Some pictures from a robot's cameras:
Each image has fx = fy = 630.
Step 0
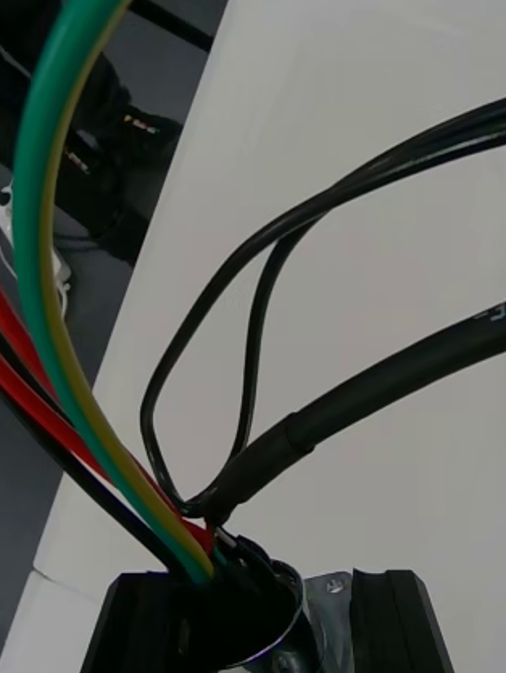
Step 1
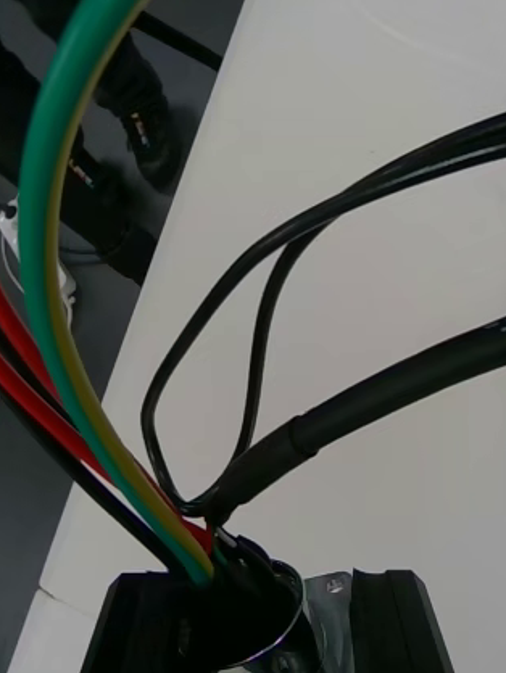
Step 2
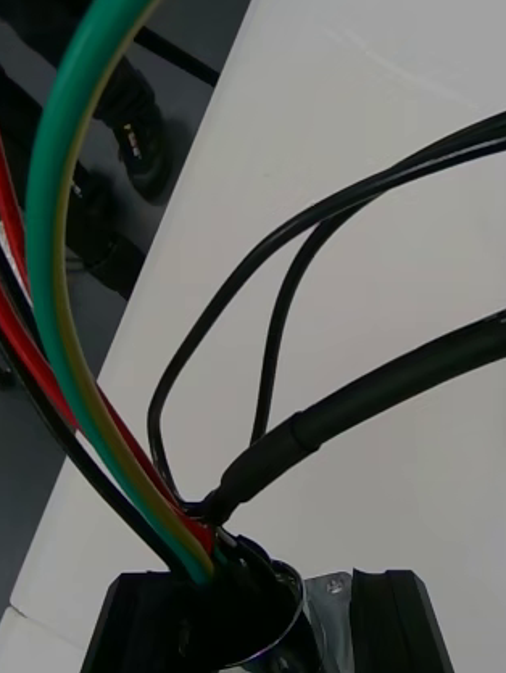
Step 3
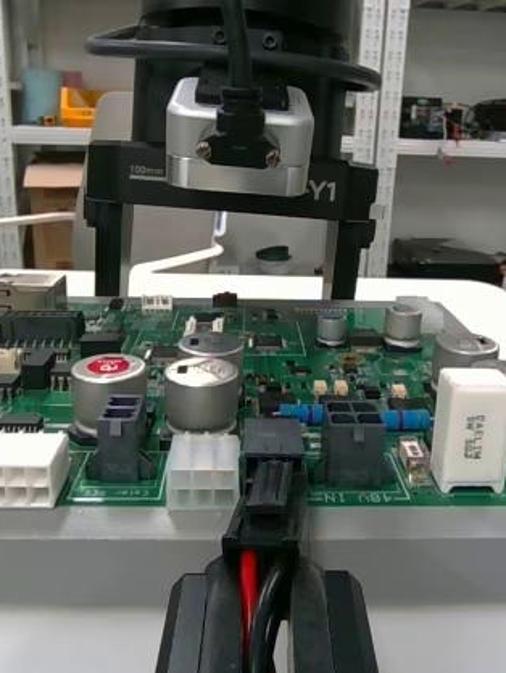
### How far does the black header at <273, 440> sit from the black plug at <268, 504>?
23 mm

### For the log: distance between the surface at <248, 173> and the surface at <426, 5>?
2735 mm

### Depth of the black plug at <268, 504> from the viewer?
111 mm

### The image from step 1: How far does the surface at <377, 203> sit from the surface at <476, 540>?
171 mm

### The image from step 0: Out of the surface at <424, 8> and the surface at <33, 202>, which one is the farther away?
The surface at <424, 8>

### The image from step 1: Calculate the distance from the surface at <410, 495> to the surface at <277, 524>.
64 mm

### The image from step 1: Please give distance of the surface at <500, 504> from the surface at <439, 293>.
99 mm

